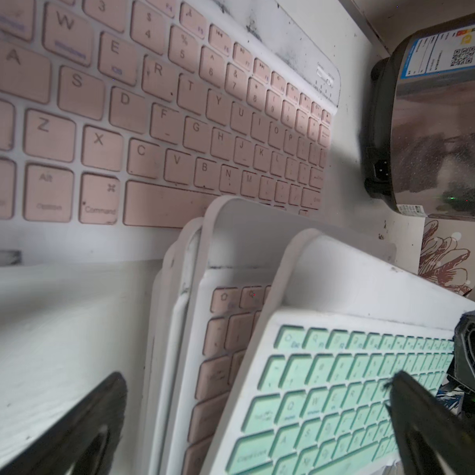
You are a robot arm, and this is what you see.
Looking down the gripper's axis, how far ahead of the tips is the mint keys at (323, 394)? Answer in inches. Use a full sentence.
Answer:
Depth-wise, along the approach, the mint keys at (323, 394) lies in front of the fingers by 0.6 in.
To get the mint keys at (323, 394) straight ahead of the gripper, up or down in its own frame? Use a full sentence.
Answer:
To aim directly at the mint keys at (323, 394), the end effector must shift, in its own frame, down.
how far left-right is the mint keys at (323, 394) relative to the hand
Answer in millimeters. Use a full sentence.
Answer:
For the fingers to line up with the mint keys at (323, 394), the hand should shift 30 mm right.
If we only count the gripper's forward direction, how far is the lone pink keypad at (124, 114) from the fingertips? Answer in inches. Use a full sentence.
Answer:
The axial distance from the jaws to the lone pink keypad at (124, 114) is 2.3 in.
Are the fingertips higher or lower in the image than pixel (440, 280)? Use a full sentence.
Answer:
The fingertips are lower in the image.
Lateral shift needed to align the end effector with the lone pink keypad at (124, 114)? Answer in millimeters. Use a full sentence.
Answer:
Seen from the wrist camera, the lone pink keypad at (124, 114) is offset from the fingertips by 55 mm left.
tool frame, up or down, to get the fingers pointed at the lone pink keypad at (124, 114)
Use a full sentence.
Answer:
In the gripper's own frame, pointing straight at the lone pink keypad at (124, 114) requires the gripper to move up.
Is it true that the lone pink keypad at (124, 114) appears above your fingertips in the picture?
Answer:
Yes.
